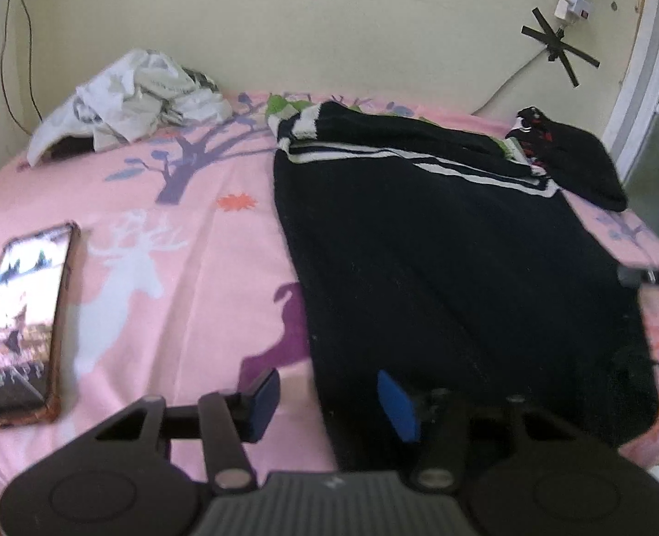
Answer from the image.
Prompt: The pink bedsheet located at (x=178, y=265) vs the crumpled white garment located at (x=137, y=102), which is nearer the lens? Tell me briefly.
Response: The closer one is the pink bedsheet.

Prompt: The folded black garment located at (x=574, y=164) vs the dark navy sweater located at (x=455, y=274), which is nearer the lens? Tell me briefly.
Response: The closer one is the dark navy sweater.

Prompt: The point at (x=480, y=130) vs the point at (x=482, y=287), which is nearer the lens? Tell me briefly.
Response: The closer one is the point at (x=482, y=287).

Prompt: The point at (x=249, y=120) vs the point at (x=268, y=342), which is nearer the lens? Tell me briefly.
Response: The closer one is the point at (x=268, y=342).

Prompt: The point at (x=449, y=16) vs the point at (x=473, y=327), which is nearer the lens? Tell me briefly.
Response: The closer one is the point at (x=473, y=327).

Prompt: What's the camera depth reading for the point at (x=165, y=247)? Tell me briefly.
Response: The depth is 22.5 cm.

